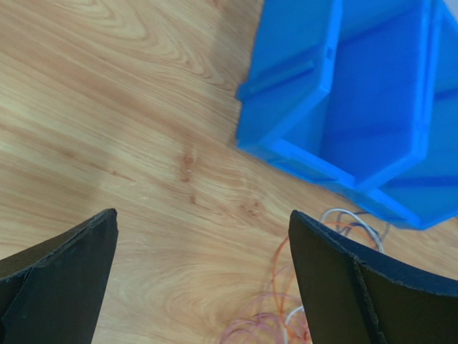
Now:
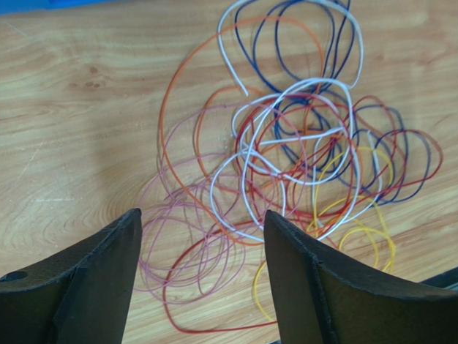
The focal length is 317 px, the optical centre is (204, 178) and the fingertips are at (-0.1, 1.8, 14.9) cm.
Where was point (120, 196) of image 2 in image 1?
[230, 298]
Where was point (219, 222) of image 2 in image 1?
out of view
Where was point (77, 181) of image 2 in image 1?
[213, 272]
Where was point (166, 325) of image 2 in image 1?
out of view
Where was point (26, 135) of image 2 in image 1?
[204, 222]
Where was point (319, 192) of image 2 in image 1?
out of view
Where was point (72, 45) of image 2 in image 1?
[253, 183]
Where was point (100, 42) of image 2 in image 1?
[267, 190]
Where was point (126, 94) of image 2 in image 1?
[265, 229]
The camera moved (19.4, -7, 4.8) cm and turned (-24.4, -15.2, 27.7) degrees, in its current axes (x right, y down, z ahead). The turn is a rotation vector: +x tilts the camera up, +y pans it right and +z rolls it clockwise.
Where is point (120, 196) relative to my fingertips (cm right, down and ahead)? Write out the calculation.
Same point in image 1: (230, 298)
Lens distortion: small
Without the rotation = (230, 298) rotated by (24.4, 15.2, -27.7) degrees = (335, 119)
Parallax in x = 335 − 120 = 215 px
Pixels from centre = 335 − 204 = 131 px
Depth = (focal length × move right − pixels from centre × move ahead) ÷ parallax = (317 × 19.4 − 131 × 4.8) ÷ 215 = (6149.8 − 628.8) ÷ 215 = 5521 ÷ 215 = 25.7 cm
Right of the camera = (x − centre x) × depth ÷ focal length = (120 − 204) × 25.7 ÷ 317 = -6.8 cm
Down from the camera = (y − centre y) × depth ÷ focal length = (196 − 178) × 25.7 ÷ 317 = 1.5 cm
From the fingertips = (right, down, depth) − fingertips = (-6.8, 1.5, 25.7) − (-0.1, 1.8, 14.9) = (-6.7, -0.3, 10.8) cm
Between the fingers? no
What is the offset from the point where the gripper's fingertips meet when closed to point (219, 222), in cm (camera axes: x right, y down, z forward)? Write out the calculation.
Same point in image 1: out of view, so can't triangulate
Estimated depth ≈ 28.4 cm
Right of the camera = (x − centre x) × depth ÷ focal length = (219 − 204) × 28.4 ÷ 317 = 1.3 cm
Down from the camera = (y − centre y) × depth ÷ focal length = (222 − 178) × 28.4 ÷ 317 = 3.9 cm
From the fingertips = (right, down, depth) − fingertips = (1.3, 3.9, 28.4) − (-0.1, 1.8, 14.9) = (1.4, 2.1, 13.5) cm
Between the fingers? no
